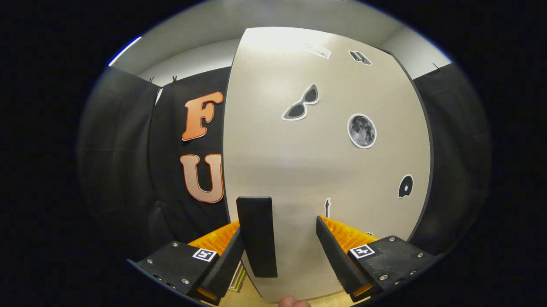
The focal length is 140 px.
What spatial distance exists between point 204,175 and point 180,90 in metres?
0.688

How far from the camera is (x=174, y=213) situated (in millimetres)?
623

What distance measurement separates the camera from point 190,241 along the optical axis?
606 mm

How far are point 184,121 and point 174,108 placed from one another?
161 millimetres

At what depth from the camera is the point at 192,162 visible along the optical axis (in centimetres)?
65.3

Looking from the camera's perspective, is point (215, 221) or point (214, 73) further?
point (214, 73)

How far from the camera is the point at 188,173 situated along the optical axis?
2.129 ft

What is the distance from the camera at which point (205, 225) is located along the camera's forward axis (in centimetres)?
62.0

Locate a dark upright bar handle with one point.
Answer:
(256,235)

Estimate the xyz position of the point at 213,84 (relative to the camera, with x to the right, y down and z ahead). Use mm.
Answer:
(-361, -475, 704)

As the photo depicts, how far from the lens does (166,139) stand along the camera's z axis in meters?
0.672

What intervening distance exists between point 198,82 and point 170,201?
33.46 inches

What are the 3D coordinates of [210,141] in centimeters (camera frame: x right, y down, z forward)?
(-31.0, -7.0, 65.8)

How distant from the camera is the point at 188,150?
0.663m

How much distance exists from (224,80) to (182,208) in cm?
87.4

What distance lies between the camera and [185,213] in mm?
629
